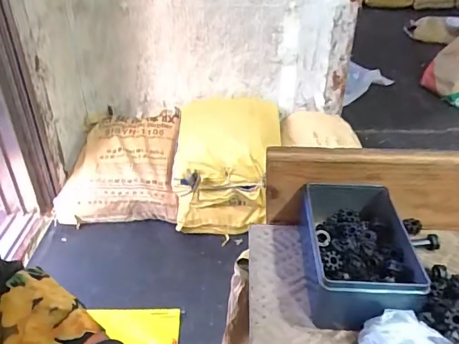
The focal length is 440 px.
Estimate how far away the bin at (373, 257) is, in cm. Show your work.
Opposite edges: (359, 184), (359, 329)
Real size: about 14.8 cm
Size in the image = 329 - 184 = 145 px
Depth = focal length * real size / size in the image = 440 * 14.8 / 145 = 44.9 cm
